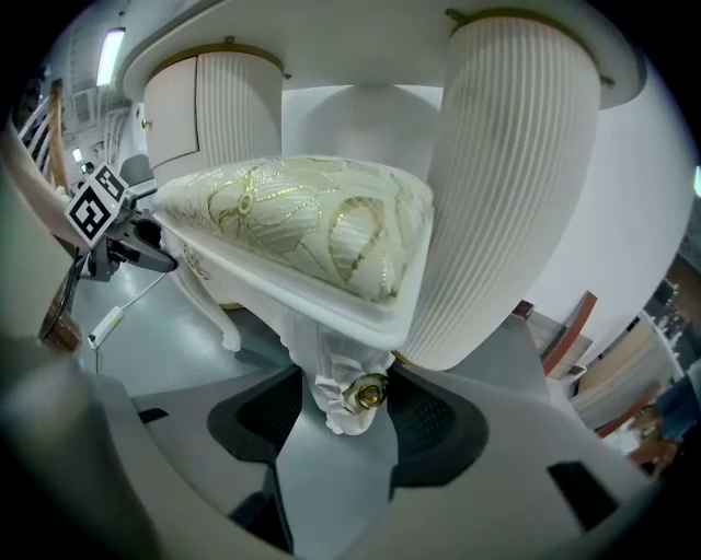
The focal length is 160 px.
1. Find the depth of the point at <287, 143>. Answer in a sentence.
The camera is 48.5 cm from the point at <287, 143>.
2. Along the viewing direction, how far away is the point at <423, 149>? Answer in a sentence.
The depth is 44.9 cm.
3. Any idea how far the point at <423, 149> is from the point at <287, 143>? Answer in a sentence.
That's roughly 49.2 cm.
